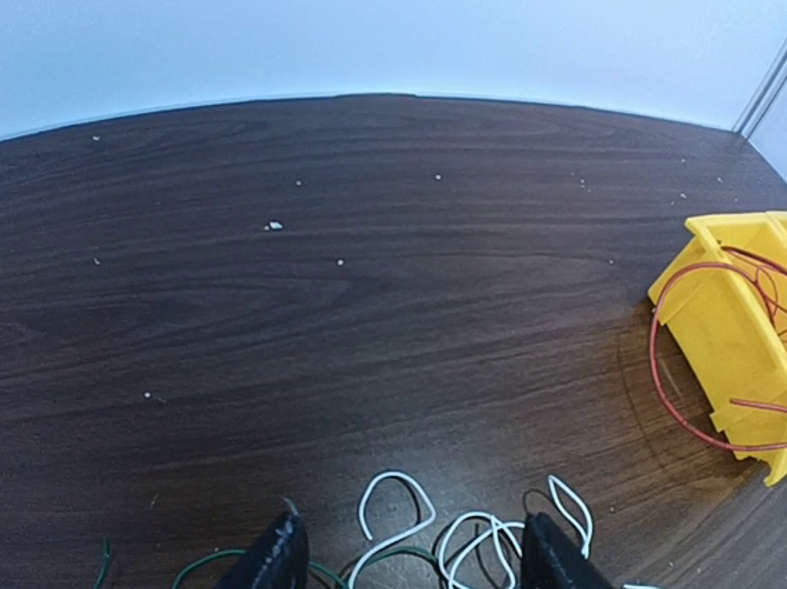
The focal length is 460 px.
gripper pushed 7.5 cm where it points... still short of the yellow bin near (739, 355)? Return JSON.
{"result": true}
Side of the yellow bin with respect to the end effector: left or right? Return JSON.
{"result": "right"}
